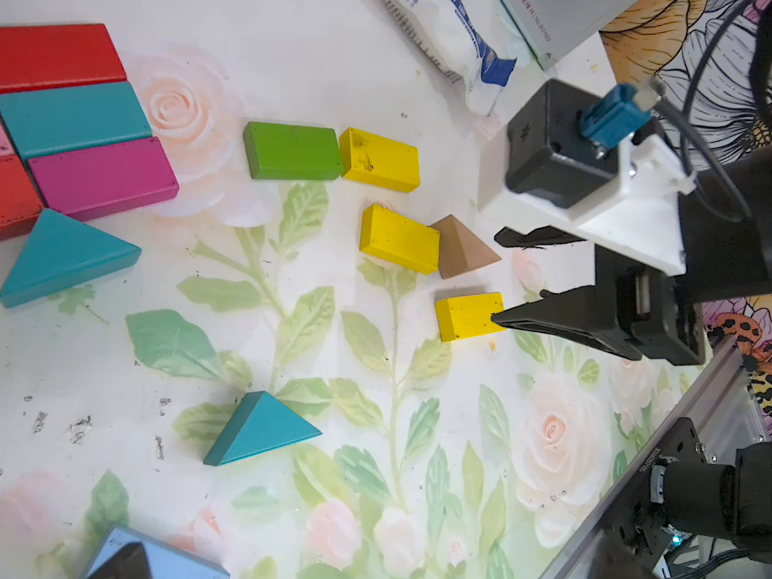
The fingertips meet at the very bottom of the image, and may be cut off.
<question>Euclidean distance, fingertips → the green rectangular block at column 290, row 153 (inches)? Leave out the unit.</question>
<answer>9.7</answer>
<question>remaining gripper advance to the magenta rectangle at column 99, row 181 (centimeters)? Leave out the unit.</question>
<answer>16.4</answer>
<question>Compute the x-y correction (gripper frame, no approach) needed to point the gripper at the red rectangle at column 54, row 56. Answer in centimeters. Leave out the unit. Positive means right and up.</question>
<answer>-15.8, 9.6</answer>
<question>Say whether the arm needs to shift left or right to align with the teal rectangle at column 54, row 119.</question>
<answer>left</answer>
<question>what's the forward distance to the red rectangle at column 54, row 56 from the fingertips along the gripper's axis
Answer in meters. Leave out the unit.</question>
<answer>0.189</answer>
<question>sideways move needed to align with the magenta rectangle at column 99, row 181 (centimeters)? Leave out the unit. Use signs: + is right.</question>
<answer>-13.7</answer>
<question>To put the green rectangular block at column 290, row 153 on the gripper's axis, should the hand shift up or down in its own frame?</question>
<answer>up</answer>
